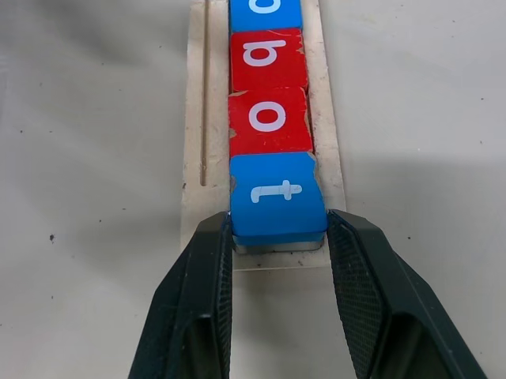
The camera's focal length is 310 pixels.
the blue block at (277, 199) broader than 0.01 meters

Yes.

Give an estimate of the distance between the thin groove at (206, 54) and the blue block at (277, 199). (Unit: m) A rough figure will do. Answer in a sentence.

Between the thin groove at (206, 54) and the blue block at (277, 199), the distance is 0.08 meters.

Which has the lower depth value, the thin groove or the blue block at (277, 199)? Answer in a sentence.

Of the thin groove and the blue block at (277, 199), the camera is closer to the blue block.

